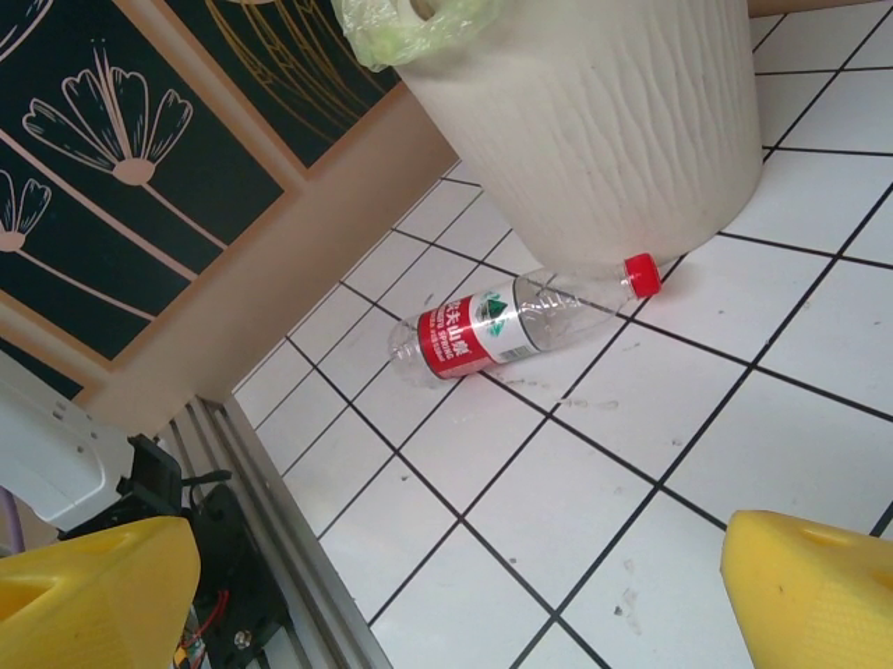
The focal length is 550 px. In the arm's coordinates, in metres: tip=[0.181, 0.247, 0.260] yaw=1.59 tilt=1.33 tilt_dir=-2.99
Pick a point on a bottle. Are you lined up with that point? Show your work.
Bottle: at (516, 321)
Going straight down, the gripper lands: below the image
Error right in the image: about -0.050 m
Error up in the image: about 0.277 m
Image right, in the arm's axes = (cos(yaw), sin(yaw)) = (cos(1.59), sin(1.59)) = (-0.019, 1.000)
Image up, in the arm's axes = (-sin(yaw), cos(yaw)) = (-1.000, -0.019)
Move = error right * image right + error up * image up = -0.050 * (-0.019, 1.000) + 0.277 * (-1.000, -0.019) = (-0.276, -0.055) m
Target = tip + move = (0.181, 0.247) + (-0.276, -0.055) = (-0.095, 0.192) m
Distance to move = sqrt((-0.276)^2 + (-0.055)^2) = 0.281 m
Lined up (within 0.02 m)? 0.281 >= 0.02, so no
